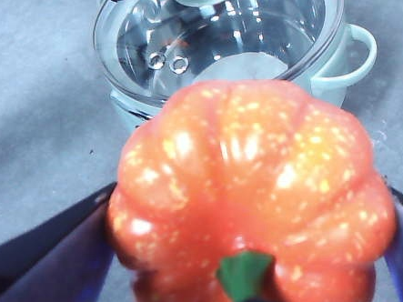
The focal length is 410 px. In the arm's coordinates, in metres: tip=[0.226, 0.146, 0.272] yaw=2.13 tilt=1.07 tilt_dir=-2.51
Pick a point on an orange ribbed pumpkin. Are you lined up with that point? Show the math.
Orange ribbed pumpkin: pixel (251, 198)
Spot straight below the gripper: (248, 193)
Error right in the picture ~ 0.005 m
Error up in the picture ~ -0.023 m
Picture right, in the arm's axes = (cos(yaw), sin(yaw)) = (cos(2.13), sin(2.13)) = (-0.531, 0.848)
Picture up, in the arm's axes = (-sin(yaw), cos(yaw)) = (-0.848, -0.531)
Move = error right * picture right + error up * picture up = 0.005 * (-0.531, 0.848) + (-0.023) * (-0.848, -0.531) = (0.017, 0.016) m
Target = tip + move = (0.226, 0.146) + (0.017, 0.016) = (0.243, 0.162) m
Distance to move = sqrt(0.017**2 + 0.016**2) = 0.023 m
Lined up (within 0.02 m)? 0.023 >= 0.02, so no
